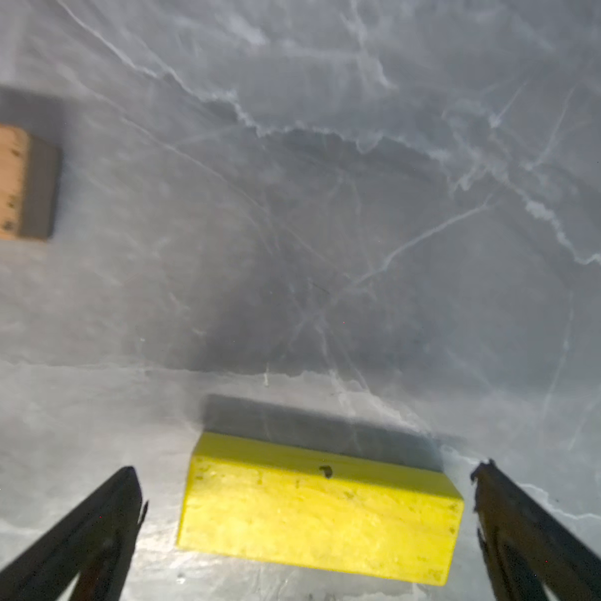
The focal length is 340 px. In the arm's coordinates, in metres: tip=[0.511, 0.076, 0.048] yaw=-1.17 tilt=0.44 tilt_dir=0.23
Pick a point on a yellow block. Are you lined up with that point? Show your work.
Yellow block: pixel (277, 504)
Spot straight below the gripper: (307, 459)
Error right in the image ≈ -0.009 m
Error up in the image ≈ -0.011 m
Image right, in the arm's axes = (cos(yaw), sin(yaw)) = (cos(-1.17), sin(-1.17)) = (0.390, -0.921)
Image up, in the arm's axes = (-sin(yaw), cos(yaw)) = (0.921, 0.390)
Move = error right × image right + error up × image up = -0.009 × (0.390, -0.921) + (-0.011) × (0.921, 0.390) = (-0.014, 0.004) m
Goal = tip + move = (0.511, 0.076) + (-0.014, 0.004) = (0.497, 0.080) m
Distance to move = √((-0.014)² + 0.004²) = 0.015 m
Lined up (within 0.02 m)? 0.015 < 0.02, so yes
